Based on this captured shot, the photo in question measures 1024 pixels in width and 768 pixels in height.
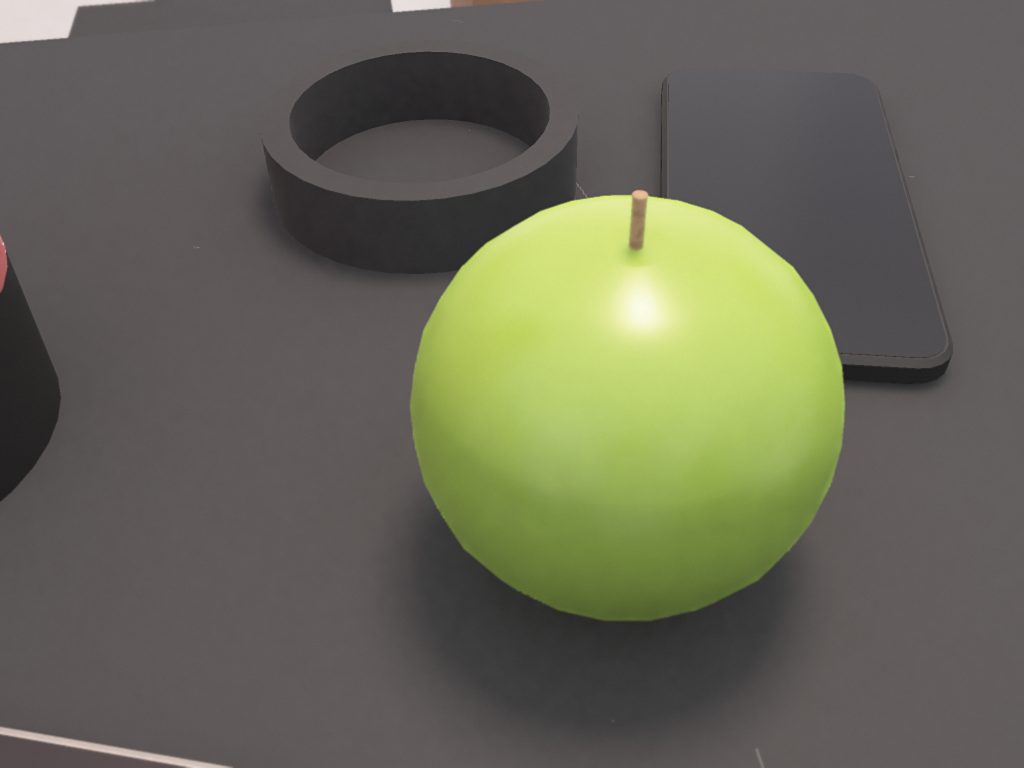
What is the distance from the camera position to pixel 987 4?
42.0 cm

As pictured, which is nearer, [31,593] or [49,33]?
[31,593]

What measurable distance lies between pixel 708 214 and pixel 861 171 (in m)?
0.143

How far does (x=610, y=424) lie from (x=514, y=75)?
19.8cm

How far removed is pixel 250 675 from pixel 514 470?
74mm

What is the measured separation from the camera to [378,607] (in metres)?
0.220

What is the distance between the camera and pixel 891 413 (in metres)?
0.259

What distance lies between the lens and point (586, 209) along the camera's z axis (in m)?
0.195

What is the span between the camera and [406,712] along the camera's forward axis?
203mm

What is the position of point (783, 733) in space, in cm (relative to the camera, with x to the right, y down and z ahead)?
(5.0, 6.4, 19.9)

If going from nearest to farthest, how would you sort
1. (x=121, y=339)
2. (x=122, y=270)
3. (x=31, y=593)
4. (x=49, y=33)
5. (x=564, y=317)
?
(x=564, y=317)
(x=31, y=593)
(x=121, y=339)
(x=122, y=270)
(x=49, y=33)

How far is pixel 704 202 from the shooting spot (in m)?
0.310

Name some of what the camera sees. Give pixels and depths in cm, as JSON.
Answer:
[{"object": "phone", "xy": [814, 202], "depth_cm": 30.9}]

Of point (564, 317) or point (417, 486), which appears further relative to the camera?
point (417, 486)

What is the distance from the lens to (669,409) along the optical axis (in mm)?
169

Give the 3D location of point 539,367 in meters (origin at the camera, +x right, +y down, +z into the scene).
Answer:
(0.004, -0.003, 0.173)

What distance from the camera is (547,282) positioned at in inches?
7.08

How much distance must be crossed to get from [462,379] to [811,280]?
13.5 cm
